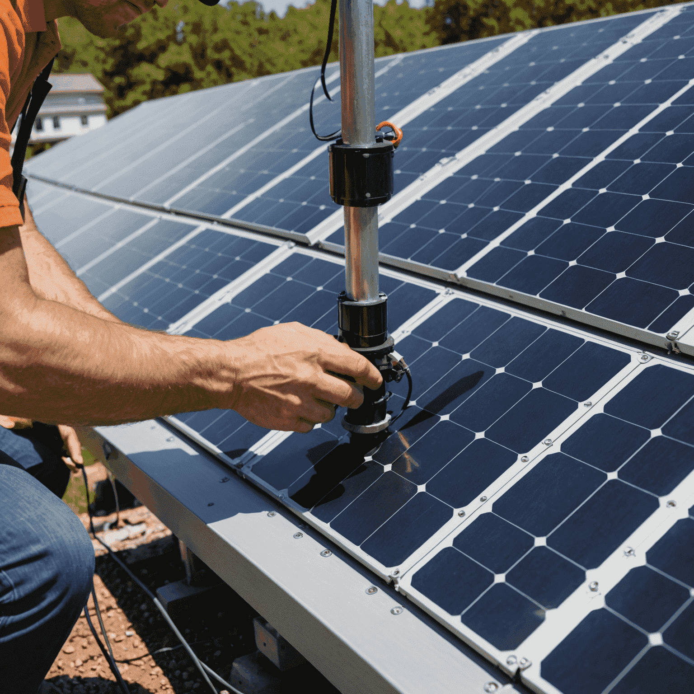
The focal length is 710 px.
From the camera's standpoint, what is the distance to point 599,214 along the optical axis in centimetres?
355

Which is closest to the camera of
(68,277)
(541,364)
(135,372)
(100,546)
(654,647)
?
(654,647)

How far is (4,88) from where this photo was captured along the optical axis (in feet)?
7.62

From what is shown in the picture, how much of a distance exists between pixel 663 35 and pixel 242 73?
129 feet

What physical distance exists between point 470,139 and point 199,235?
2.28 m

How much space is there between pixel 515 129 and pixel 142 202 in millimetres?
3993

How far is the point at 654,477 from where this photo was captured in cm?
235

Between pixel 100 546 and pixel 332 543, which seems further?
pixel 100 546

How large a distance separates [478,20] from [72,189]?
27941mm

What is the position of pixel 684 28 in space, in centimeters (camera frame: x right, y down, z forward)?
(236, -222, 493)

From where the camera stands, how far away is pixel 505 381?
297 cm

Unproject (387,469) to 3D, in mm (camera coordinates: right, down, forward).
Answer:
(168, 503, 2906)

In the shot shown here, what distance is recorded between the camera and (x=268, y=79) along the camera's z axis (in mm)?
9695

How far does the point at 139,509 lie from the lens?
609 cm

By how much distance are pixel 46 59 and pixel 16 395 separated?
1373 millimetres

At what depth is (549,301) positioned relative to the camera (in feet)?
10.5

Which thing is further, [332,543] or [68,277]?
[68,277]

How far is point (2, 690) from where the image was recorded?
261 centimetres

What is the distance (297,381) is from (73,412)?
2.60 ft

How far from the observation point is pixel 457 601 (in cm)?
231

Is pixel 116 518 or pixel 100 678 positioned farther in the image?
pixel 116 518

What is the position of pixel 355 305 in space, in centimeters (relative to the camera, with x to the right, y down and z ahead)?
(3, -17, 283)

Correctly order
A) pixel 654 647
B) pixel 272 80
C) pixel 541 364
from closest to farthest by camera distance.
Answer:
pixel 654 647 → pixel 541 364 → pixel 272 80
